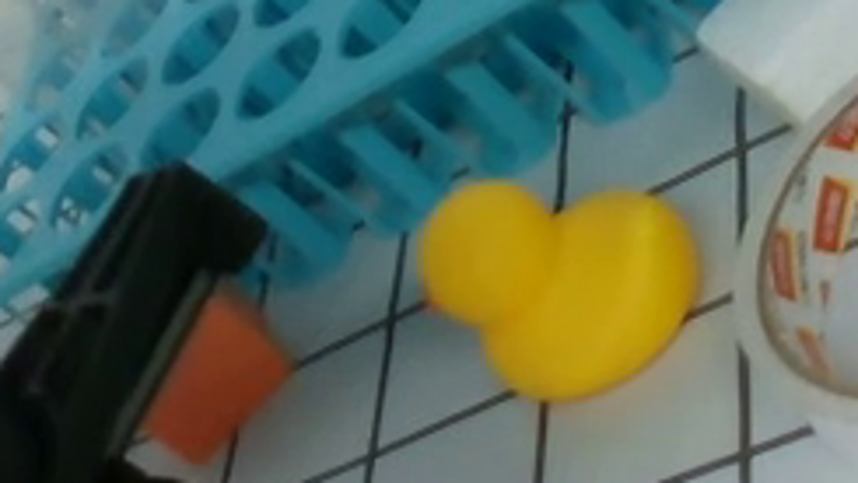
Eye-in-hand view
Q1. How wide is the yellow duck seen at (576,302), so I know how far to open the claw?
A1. roughly 0.051 metres

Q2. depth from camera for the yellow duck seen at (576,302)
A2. roughly 0.406 metres

